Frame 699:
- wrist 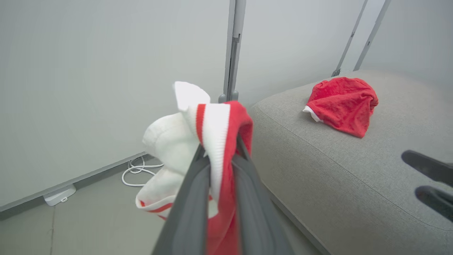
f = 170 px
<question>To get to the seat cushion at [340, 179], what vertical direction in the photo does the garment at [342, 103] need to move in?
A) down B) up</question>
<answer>A)</answer>
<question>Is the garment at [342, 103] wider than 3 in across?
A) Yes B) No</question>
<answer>A)</answer>
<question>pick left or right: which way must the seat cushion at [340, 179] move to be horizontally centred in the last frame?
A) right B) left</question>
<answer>B)</answer>
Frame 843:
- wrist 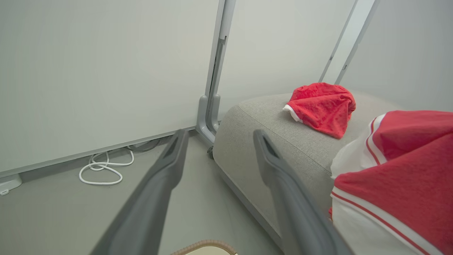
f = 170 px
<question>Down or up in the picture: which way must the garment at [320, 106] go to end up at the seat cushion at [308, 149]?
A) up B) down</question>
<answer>B)</answer>
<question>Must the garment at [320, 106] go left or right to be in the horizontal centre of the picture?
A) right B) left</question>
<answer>B)</answer>
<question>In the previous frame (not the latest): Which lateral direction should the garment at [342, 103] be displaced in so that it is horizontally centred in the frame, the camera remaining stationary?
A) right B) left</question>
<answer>B)</answer>
